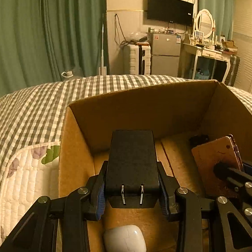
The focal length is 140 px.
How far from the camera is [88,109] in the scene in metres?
0.160

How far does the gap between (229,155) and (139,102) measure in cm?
12.1

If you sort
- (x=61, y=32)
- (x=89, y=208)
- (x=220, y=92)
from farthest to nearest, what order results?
1. (x=61, y=32)
2. (x=220, y=92)
3. (x=89, y=208)

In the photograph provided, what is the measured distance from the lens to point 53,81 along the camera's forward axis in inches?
73.94

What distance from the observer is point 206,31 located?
5.111ft

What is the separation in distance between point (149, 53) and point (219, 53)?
1.129m

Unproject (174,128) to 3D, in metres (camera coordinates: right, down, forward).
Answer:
(0.081, 0.003, 0.222)

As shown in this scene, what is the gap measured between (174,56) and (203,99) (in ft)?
5.789

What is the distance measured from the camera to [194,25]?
1502 millimetres

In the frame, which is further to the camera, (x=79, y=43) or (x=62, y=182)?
(x=79, y=43)

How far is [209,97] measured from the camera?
0.618 feet

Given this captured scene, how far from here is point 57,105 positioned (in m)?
0.311

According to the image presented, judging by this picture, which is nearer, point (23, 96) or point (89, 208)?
point (89, 208)

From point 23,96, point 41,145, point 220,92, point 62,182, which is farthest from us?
point 23,96

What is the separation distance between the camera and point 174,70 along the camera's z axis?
5.741ft

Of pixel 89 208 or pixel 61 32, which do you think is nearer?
pixel 89 208

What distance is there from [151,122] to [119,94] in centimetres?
7.0

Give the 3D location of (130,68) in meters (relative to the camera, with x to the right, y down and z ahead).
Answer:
(0.052, -0.722, 1.603)

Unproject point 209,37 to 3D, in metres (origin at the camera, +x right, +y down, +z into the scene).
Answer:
(1.371, -1.503, 1.617)

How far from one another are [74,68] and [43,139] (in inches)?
77.87

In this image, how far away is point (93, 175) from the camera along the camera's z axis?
7.30 inches

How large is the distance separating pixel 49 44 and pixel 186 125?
2161mm

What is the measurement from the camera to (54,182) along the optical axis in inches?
7.06
